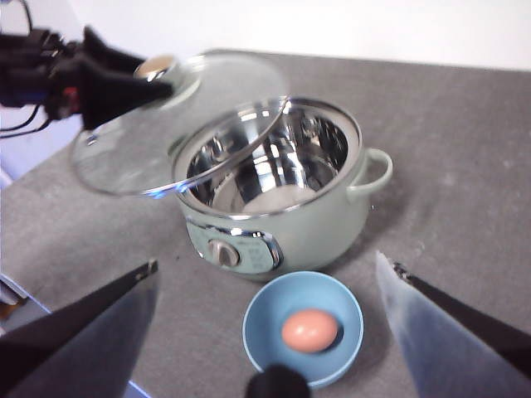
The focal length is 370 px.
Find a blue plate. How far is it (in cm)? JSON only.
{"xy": [259, 318], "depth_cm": 40.2}
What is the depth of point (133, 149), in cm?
43.3
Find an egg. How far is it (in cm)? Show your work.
Pixel: (310, 330)
Edges: (281, 330), (338, 330)
Span in pixels = 338 − 281 = 57 px
True span ≈ 5.9 cm
Distance from the camera = focal length × true span ÷ span in pixels = 370 × 5.9 ÷ 57 = 38.3 cm
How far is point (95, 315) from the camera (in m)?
0.09
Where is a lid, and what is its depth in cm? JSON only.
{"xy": [142, 142], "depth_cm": 43.9}
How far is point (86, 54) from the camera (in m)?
0.37
